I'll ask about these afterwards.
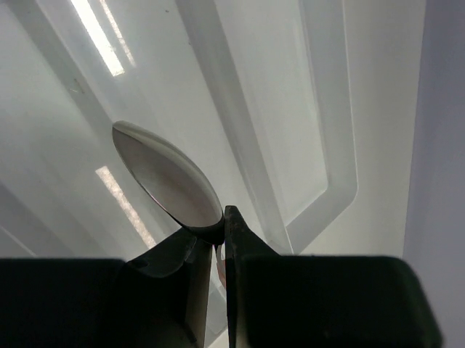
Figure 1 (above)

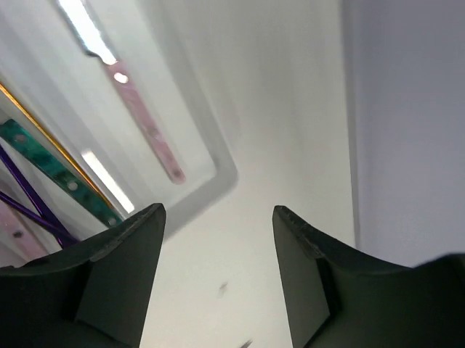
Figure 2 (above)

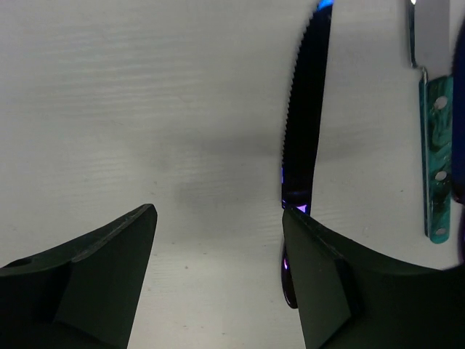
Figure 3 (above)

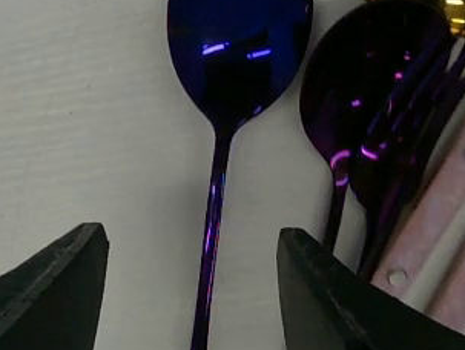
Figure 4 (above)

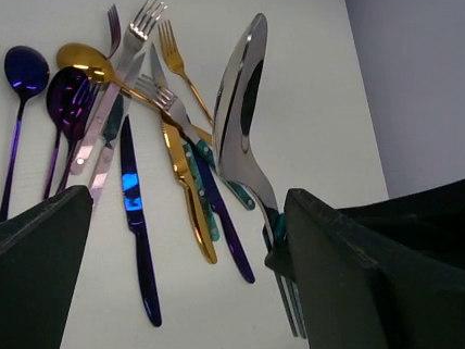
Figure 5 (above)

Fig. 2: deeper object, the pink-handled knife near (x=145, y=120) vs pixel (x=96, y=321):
The pink-handled knife near (x=145, y=120)
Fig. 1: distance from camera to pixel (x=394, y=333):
2.8 centimetres
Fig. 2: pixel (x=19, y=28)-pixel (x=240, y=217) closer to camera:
Pixel (x=19, y=28)
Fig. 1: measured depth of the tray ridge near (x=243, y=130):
23.0 centimetres
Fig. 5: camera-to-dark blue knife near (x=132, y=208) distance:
42.0 centimetres
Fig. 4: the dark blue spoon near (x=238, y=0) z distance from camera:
15.9 centimetres
